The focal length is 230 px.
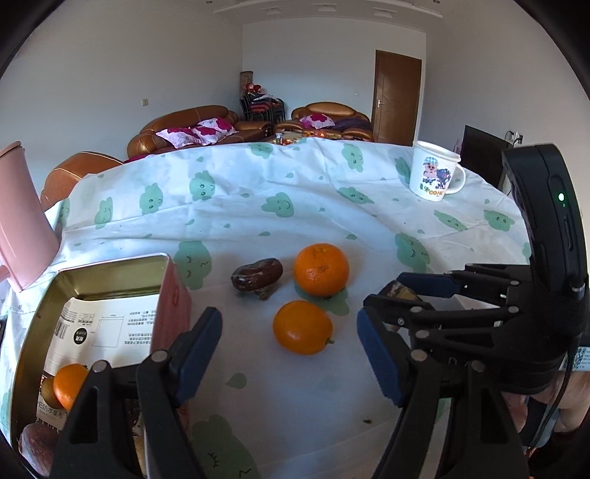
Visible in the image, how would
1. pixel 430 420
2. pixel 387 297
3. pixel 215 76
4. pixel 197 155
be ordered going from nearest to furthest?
pixel 430 420 → pixel 387 297 → pixel 197 155 → pixel 215 76

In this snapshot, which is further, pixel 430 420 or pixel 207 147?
pixel 207 147

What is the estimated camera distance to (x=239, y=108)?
3737 mm

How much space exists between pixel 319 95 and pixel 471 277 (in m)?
4.47

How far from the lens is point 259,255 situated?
0.23m

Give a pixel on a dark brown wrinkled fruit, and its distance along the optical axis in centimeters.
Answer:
(258, 276), 17.0 centimeters

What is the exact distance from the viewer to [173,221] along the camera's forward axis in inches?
11.08

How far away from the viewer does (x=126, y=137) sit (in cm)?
184.0

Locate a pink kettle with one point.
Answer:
(22, 221)

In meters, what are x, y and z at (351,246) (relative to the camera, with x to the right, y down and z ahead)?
(0.069, -0.006, 0.241)

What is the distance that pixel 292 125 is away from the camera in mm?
3064

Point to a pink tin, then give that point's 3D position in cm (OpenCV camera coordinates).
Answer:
[172, 295], at (-8.0, 2.9, 13.8)

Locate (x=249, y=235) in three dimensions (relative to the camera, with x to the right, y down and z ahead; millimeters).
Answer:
(-45, -19, 255)

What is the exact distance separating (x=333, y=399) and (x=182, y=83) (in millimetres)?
3672

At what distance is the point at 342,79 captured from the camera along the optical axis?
124.38 inches

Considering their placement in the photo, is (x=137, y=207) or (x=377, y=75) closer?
(x=137, y=207)

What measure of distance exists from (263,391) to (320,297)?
0.300 ft

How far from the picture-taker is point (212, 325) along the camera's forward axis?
0.10m

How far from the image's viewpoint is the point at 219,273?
205 millimetres

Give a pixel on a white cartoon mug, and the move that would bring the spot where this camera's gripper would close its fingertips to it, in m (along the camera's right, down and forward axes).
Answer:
(435, 177), offset (0.261, -0.168, 0.192)

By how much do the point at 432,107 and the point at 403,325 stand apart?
13.935 ft
